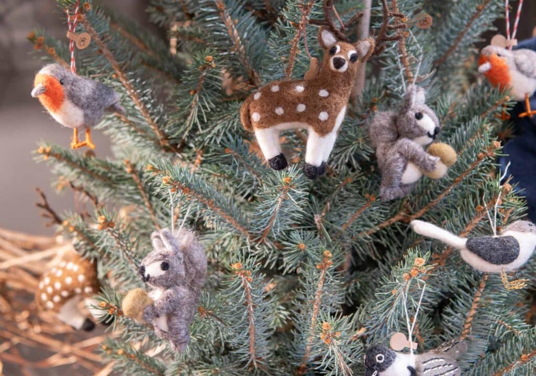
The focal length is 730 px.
How wide should I open the fingers to get around the gray squirrel ornament at (169, 286) (millimetres)? -> It's about 45 millimetres across.
What is the depth value of the gray squirrel ornament at (169, 286) (millimetres)? -> Close to 475 millimetres.
